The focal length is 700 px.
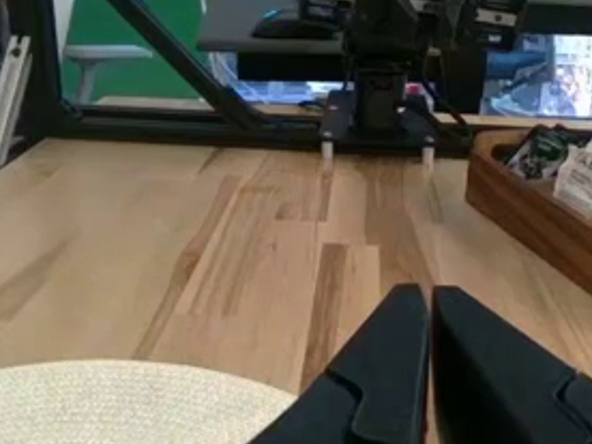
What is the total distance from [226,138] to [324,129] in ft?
0.352

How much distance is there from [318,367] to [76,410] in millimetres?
128

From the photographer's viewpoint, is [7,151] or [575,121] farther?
[575,121]

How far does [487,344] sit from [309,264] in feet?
1.420

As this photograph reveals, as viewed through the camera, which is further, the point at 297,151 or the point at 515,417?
the point at 297,151

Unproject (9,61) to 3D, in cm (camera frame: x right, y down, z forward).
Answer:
(-28.5, -16.3, 72.8)

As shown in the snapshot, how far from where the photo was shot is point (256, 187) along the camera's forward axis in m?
0.649

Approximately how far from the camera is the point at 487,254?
52.9cm

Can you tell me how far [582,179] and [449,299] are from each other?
46.0cm

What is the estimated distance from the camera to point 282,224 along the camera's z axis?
1.903 feet

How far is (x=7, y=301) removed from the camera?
46.6 centimetres

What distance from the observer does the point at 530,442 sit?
6.0 centimetres

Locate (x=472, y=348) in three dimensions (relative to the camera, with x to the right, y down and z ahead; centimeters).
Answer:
(2.1, 1.5, 8.0)

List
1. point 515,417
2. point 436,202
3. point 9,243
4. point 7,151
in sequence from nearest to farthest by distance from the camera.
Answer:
1. point 515,417
2. point 9,243
3. point 436,202
4. point 7,151

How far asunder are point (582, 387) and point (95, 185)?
61.8cm

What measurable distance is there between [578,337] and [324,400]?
0.403m

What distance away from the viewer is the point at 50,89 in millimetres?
755

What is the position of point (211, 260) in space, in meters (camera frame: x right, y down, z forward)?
(-0.060, 0.028, 0.520)

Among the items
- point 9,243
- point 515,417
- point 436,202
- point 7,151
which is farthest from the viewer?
point 7,151

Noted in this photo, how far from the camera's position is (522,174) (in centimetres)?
55.7

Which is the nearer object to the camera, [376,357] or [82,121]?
[376,357]

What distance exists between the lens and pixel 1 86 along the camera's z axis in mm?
719

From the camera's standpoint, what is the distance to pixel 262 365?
0.402 metres
